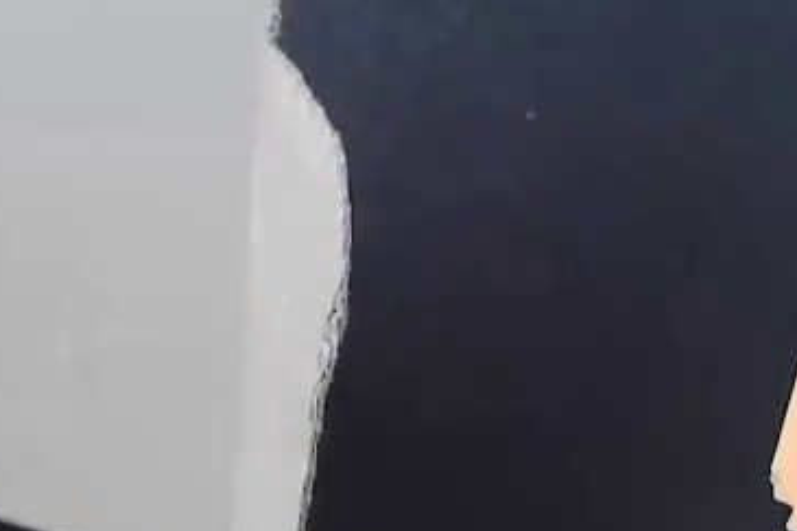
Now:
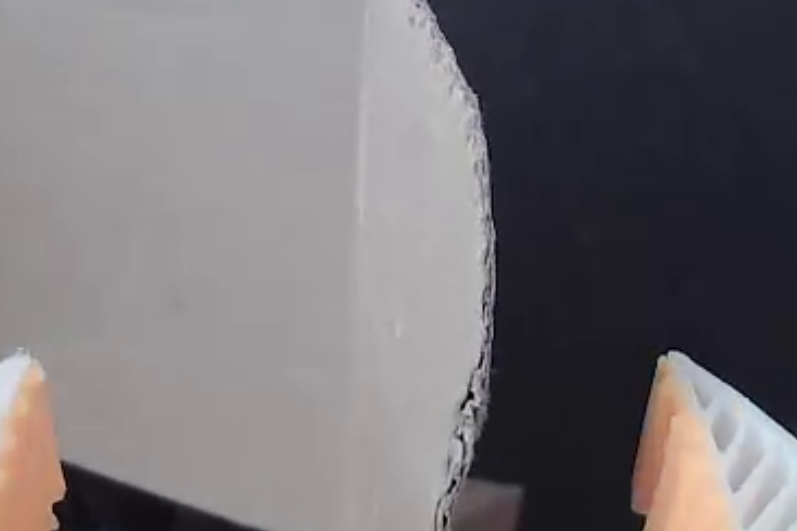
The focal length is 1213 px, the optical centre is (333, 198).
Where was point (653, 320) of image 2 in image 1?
[486, 408]
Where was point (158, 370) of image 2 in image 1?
[74, 425]
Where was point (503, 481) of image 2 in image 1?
out of view
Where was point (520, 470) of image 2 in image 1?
out of view
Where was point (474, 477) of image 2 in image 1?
out of view
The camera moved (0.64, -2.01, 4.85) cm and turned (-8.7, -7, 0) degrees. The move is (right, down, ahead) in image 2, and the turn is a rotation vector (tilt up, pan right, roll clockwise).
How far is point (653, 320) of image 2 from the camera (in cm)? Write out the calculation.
In image 1: (486, 408)
Lens distortion: too large to triangulate
Depth ~ 26.8 cm
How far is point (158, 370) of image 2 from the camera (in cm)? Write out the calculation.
In image 1: (74, 425)
Lens distortion: too large to triangulate
Depth ~ 20.5 cm
